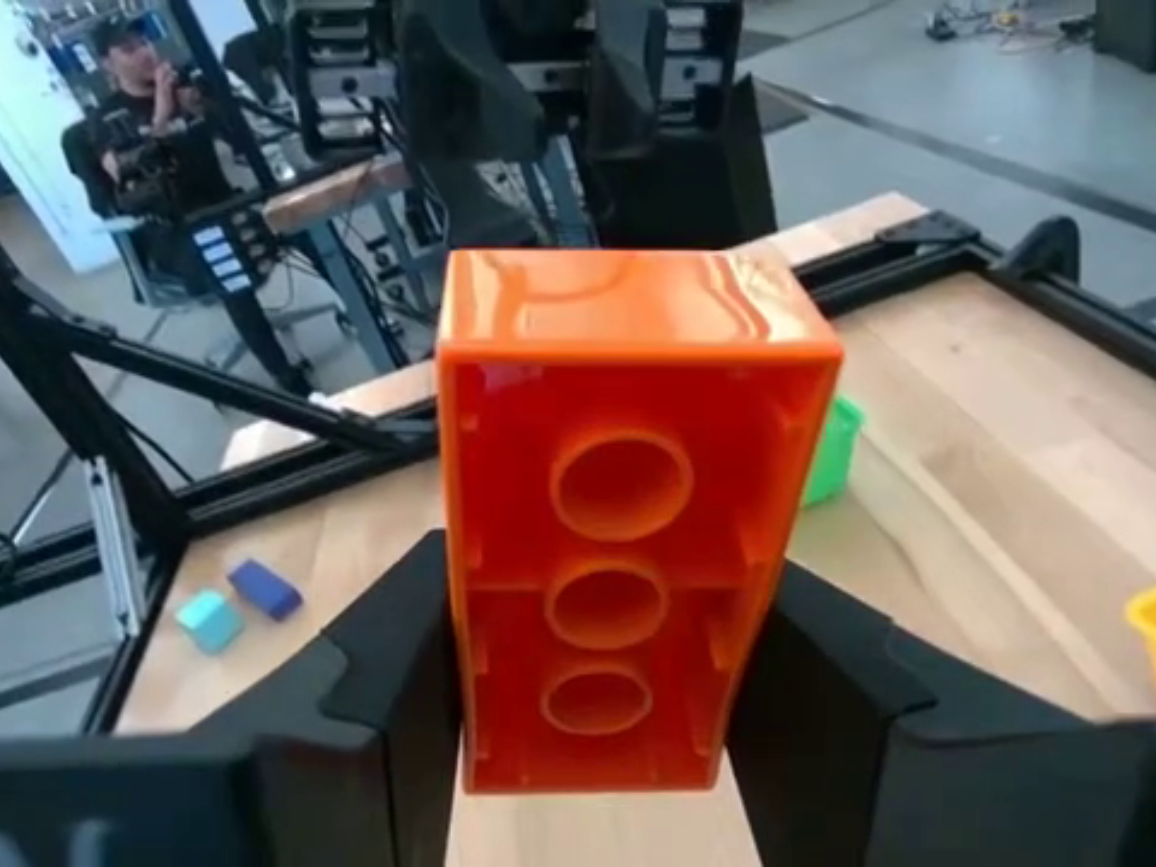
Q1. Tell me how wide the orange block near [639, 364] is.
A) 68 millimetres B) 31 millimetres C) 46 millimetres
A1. B) 31 millimetres

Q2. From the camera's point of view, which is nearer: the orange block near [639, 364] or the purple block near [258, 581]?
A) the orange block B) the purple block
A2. A) the orange block

